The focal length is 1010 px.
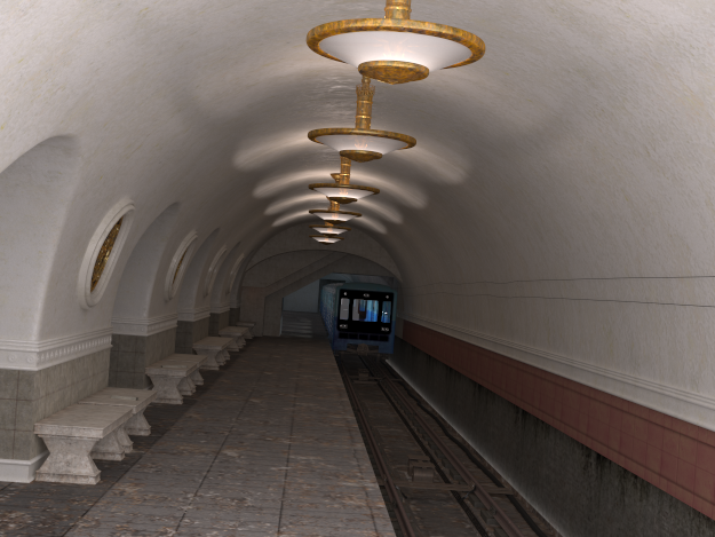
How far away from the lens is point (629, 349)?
1018cm

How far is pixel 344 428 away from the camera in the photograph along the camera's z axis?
44.6 ft

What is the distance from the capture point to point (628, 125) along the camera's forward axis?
7.82m

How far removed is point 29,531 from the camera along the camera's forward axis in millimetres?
7101

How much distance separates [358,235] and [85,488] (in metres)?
25.1

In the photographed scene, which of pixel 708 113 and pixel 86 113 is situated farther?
pixel 86 113

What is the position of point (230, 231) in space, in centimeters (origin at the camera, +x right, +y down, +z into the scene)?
(-271, -78, 2158)

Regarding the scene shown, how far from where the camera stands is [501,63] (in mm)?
8462

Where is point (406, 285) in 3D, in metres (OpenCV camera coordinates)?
(1.57, 0.55, 32.52)

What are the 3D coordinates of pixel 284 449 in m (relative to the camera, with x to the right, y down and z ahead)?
(-0.84, 2.06, 11.51)

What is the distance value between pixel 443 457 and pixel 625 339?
27.2ft

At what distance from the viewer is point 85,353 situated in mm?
10605

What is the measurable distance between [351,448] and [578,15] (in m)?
6.67

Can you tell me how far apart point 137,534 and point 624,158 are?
15.9ft

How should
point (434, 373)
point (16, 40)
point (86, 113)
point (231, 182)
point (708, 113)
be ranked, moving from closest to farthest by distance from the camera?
point (16, 40), point (708, 113), point (86, 113), point (231, 182), point (434, 373)

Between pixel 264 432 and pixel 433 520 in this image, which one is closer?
pixel 264 432

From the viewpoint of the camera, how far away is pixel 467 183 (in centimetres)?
1434

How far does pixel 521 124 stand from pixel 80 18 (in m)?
5.25

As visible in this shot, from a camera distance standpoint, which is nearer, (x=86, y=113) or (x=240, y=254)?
(x=86, y=113)

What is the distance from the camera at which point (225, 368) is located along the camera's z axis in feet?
70.5

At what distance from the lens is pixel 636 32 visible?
639 centimetres

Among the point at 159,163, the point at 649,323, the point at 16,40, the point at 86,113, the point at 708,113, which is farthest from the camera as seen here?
the point at 159,163

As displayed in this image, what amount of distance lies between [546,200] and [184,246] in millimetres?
6617
